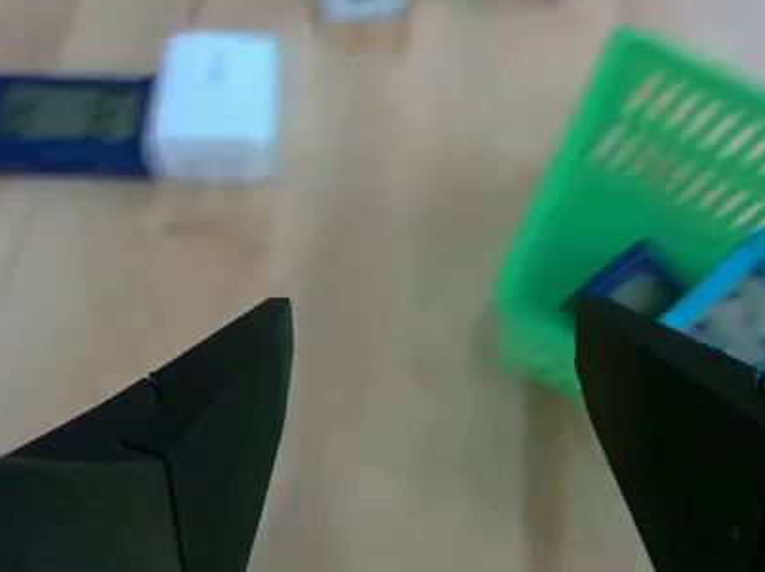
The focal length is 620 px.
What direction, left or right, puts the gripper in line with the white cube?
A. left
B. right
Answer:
A
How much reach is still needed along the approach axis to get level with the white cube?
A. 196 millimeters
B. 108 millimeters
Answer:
B
